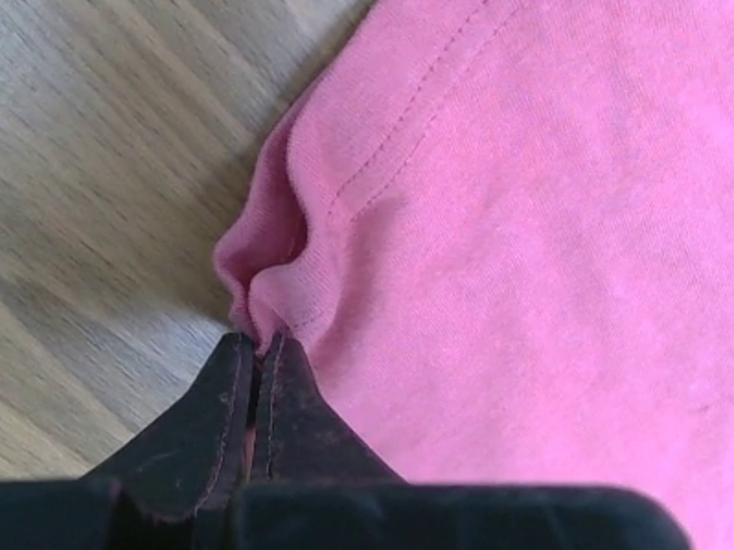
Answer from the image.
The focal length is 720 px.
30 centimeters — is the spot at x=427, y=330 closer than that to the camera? yes
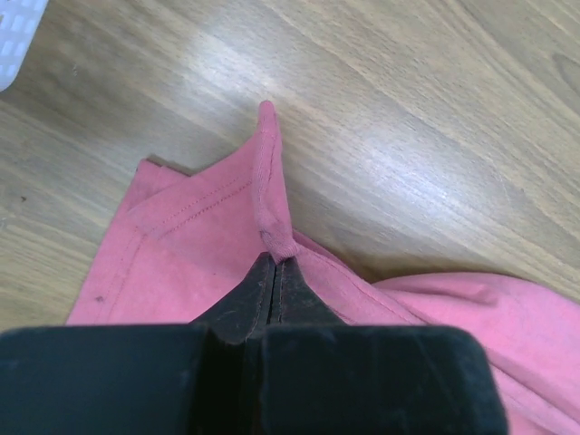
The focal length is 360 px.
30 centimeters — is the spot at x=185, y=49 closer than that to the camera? yes
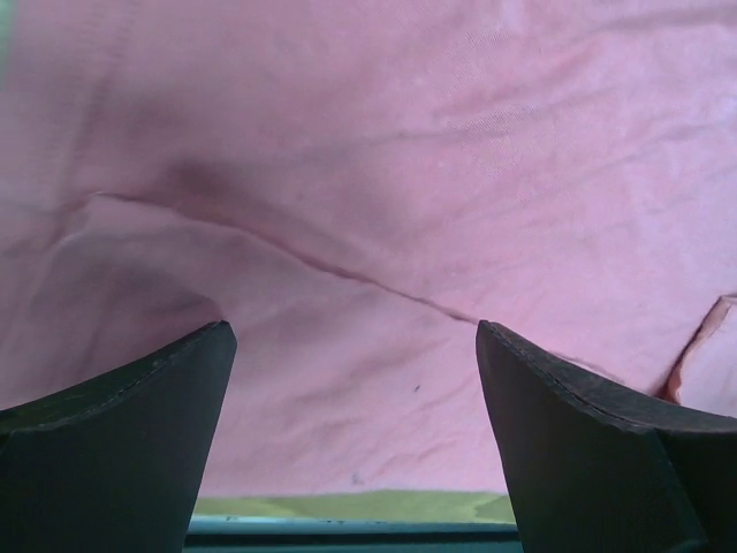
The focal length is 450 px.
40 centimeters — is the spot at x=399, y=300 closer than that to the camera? yes
